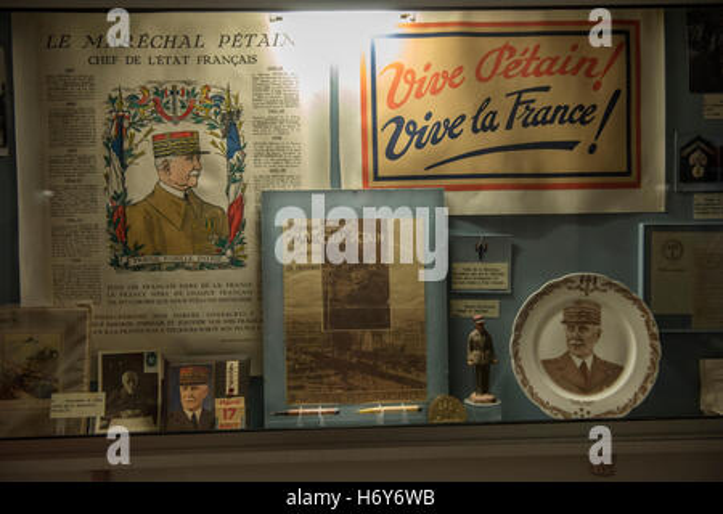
Can the hand, opened 0.068 feet, get around the small figurine of soldier?
=> no
How far off is the framed sepia photograph at 352,305 from whoever took this picture?
=> 4.6 feet
Tell me the distance from the camera to the decorative porcelain plate.
=> 4.7 feet
Looking at the picture, what's the actual width of the decorative porcelain plate?
=> 0.8 feet
Looking at this picture, how long is the small figurine of soldier?
=> 0.5 feet
How far is the small figurine of soldier from where the picture was taken?
=> 4.7 feet
Wider than 2 feet? I mean the framed sepia photograph at 352,305.
=> no
